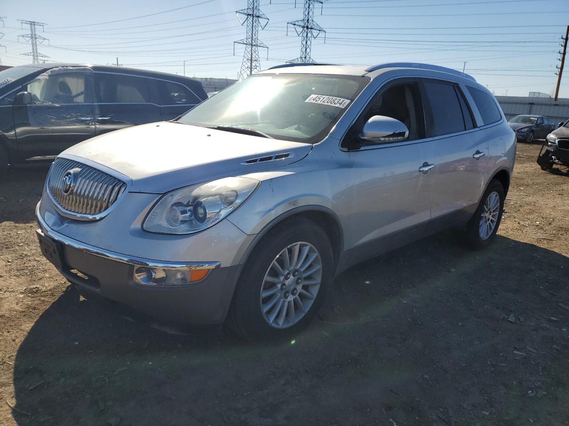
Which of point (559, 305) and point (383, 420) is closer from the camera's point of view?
point (383, 420)

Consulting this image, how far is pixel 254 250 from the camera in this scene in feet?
8.68

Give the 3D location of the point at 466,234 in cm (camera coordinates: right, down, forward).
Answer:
(205, 24, 513)

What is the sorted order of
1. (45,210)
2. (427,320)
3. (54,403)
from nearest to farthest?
(54,403) < (45,210) < (427,320)

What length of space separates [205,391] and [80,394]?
656mm

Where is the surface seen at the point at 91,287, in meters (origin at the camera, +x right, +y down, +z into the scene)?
(-1.09, 0.42, 2.58)

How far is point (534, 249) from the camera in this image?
17.8ft

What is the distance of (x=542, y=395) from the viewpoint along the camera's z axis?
2.73 meters

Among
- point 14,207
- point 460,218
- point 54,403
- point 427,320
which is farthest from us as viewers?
point 14,207

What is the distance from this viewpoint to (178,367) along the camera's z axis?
2725mm

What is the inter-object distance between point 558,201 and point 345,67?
21.0 feet

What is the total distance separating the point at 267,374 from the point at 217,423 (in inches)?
19.4

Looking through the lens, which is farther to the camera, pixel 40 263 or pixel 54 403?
pixel 40 263

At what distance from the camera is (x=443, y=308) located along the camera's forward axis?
3799 millimetres

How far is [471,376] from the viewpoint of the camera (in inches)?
113

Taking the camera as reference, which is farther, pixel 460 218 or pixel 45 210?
pixel 460 218

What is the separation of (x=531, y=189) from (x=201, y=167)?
8.95 metres

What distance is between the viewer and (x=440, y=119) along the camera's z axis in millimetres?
4164

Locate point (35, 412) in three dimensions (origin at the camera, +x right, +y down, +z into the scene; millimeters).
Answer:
(-1252, 1004, 2293)

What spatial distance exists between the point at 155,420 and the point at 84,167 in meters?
1.52

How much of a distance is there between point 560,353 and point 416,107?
221 cm

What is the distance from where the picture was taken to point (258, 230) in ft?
8.48

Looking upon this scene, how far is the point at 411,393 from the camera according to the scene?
8.69ft
